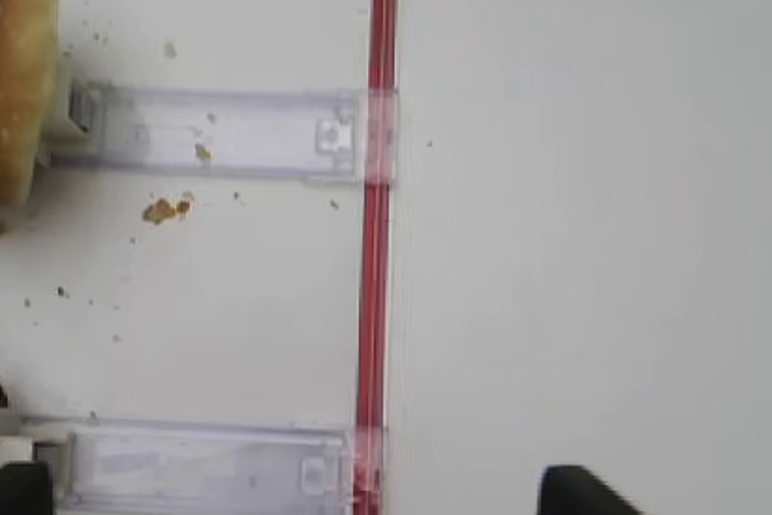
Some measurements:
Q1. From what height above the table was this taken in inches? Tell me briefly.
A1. The camera is 13.7 in above the table.

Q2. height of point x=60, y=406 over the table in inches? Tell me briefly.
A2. Measured up from the table, point x=60, y=406 is at 0.0 in.

